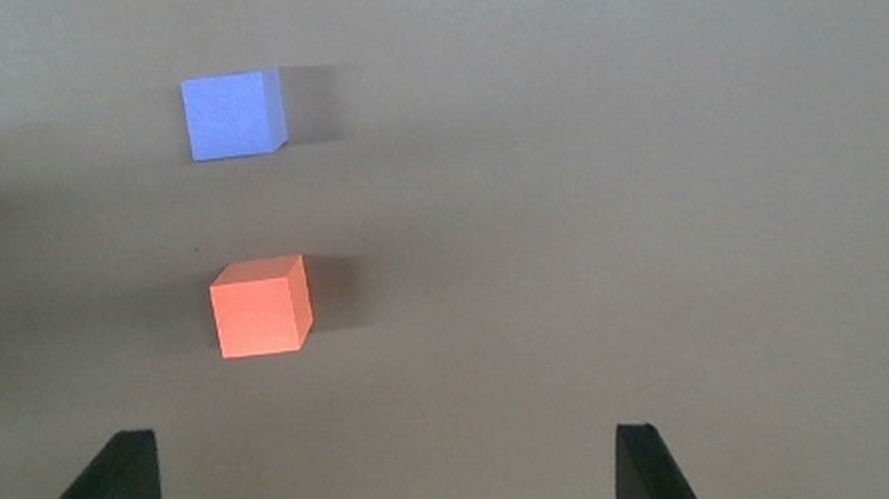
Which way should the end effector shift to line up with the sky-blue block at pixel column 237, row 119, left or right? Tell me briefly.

I'd say left.

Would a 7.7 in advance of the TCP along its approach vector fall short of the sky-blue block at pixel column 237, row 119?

yes

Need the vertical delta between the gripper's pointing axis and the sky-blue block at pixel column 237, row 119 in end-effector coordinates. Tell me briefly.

Go 1.6 in up.

